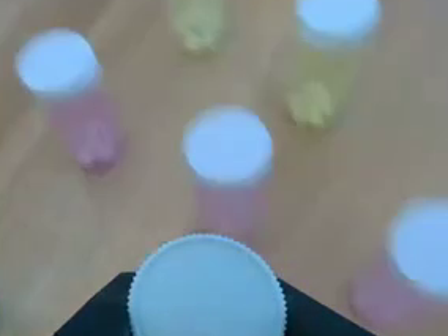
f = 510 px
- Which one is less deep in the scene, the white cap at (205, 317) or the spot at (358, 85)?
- The white cap at (205, 317).
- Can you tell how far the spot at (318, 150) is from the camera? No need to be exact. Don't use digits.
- Twenty-three centimetres.
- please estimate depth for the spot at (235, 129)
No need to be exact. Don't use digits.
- Sixteen centimetres.
